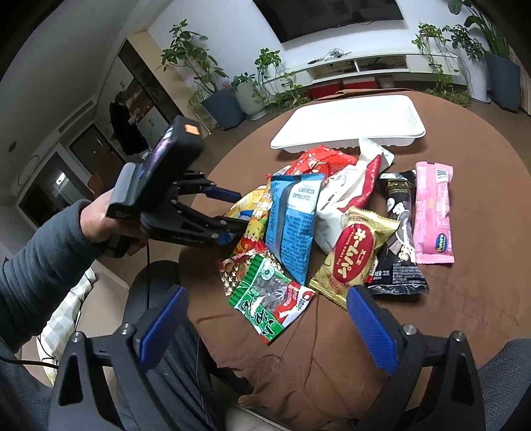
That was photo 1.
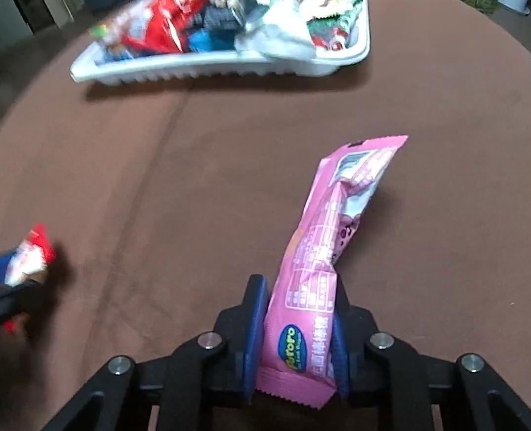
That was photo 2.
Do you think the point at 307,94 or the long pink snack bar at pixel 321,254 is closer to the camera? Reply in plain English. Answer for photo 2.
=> The long pink snack bar at pixel 321,254 is in front.
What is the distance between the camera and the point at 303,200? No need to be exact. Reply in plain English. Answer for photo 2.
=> It's roughly 17cm from the lens.
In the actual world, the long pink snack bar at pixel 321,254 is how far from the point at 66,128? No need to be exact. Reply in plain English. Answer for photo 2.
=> Around 30cm.
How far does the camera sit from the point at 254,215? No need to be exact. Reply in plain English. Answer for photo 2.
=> Roughly 17cm.
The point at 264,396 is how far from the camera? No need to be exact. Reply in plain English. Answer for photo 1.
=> I'd say 14cm.
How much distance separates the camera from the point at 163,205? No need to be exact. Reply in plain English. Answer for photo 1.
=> Roughly 20cm from the viewpoint.
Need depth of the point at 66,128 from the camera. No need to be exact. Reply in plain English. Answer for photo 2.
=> I'd say 26cm.
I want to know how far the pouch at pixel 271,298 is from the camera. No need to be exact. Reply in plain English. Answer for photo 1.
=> Close to 20cm.
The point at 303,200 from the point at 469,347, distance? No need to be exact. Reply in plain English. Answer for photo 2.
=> Roughly 12cm in a straight line.
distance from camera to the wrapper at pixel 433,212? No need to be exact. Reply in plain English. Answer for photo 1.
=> Depth: 14cm.
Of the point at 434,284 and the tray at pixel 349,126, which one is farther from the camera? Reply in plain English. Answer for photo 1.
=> Looks like the tray at pixel 349,126.
